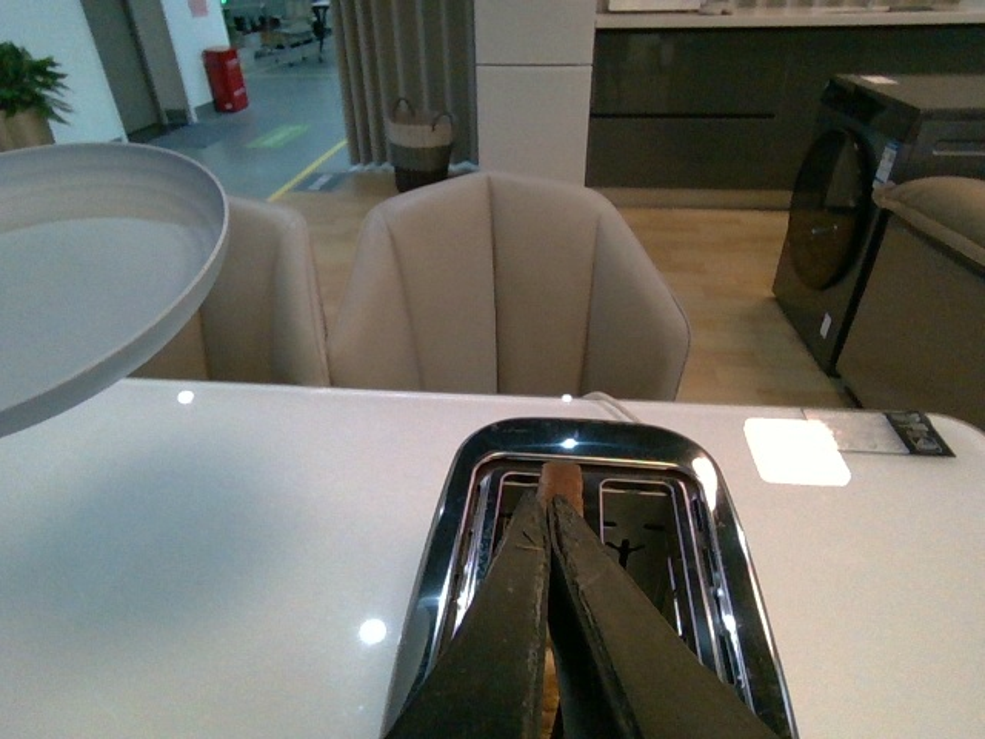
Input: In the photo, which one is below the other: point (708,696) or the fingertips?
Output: point (708,696)
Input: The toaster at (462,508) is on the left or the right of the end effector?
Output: left
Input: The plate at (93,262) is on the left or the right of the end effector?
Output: left
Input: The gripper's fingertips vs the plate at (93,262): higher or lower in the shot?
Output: lower
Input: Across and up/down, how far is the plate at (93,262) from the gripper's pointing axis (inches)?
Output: left by 8.3 inches, then down by 1.4 inches
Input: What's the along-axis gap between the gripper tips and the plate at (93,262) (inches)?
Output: around 8.6 inches
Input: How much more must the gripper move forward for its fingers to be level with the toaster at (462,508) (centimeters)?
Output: around 16.2 centimeters
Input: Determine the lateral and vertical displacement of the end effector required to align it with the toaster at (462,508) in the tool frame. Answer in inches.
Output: left by 0.9 inches, then down by 5.8 inches
